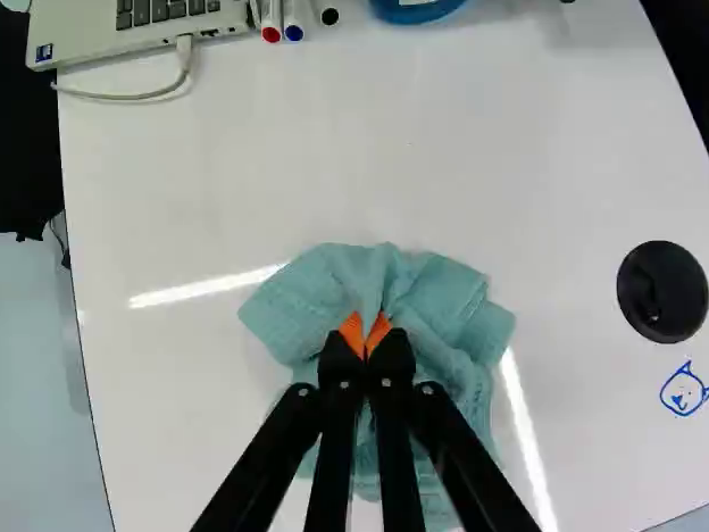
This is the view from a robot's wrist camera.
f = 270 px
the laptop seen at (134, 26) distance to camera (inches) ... 10.4
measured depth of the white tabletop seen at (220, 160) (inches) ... 10.0
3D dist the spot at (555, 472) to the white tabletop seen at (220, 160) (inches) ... 15.3
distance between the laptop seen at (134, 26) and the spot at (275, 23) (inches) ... 5.4
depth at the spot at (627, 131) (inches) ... 9.5
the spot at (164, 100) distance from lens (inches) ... 10.5
